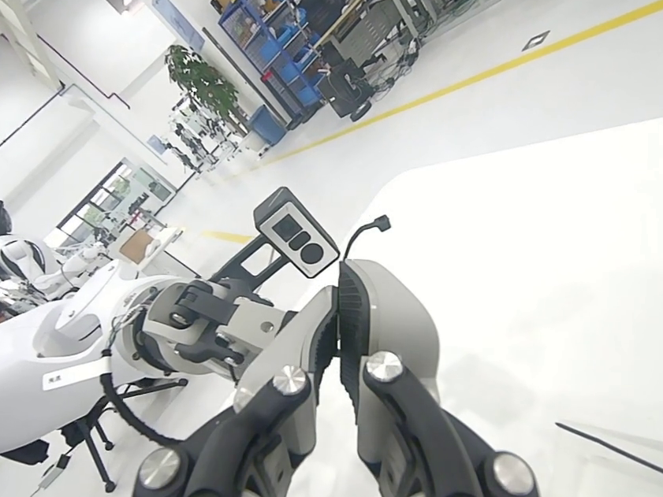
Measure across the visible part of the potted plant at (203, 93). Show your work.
Physical size ~ 60.4 cm
Edge pixels: (194, 105), (221, 74)
Size in the image = sqrt((221 - 194)**2 + (105 - 74)**2) = 41 px
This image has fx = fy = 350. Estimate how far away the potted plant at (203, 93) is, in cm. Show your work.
Depth = focal length * physical size / size in the image = 350 * 60.4 / 41 = 515.6 cm
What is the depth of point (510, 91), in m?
1.949
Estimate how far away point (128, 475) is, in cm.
205.9
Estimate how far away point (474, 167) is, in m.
0.484
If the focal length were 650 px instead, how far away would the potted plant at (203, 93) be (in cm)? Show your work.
Depth = focal length * physical size / size in the image = 650 * 60.4 / 41 = 957.6 cm
